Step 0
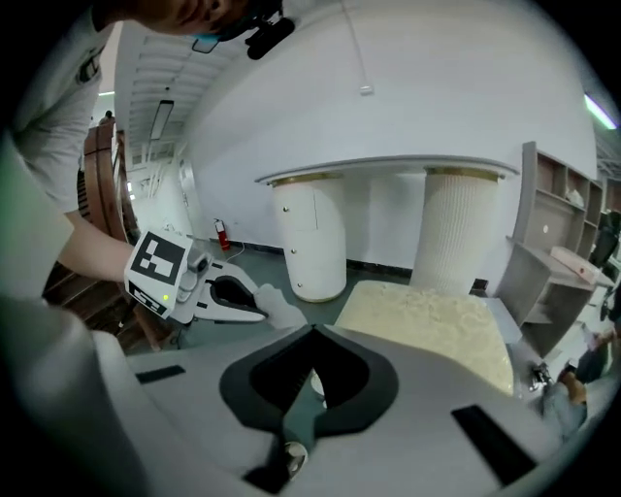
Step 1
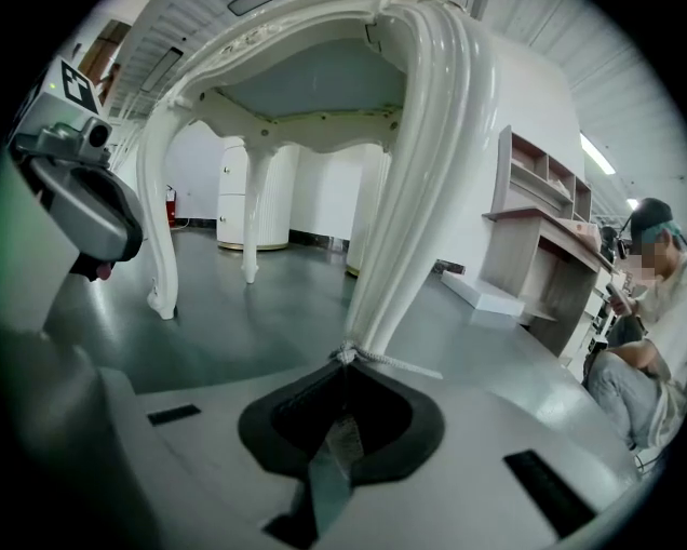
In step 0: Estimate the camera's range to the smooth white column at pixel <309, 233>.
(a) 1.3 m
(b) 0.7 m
b
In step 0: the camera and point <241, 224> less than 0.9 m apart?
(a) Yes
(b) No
b
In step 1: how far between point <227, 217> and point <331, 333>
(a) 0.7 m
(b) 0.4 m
a
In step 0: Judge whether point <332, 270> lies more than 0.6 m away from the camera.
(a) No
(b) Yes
b
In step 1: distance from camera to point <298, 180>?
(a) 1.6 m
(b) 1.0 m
b
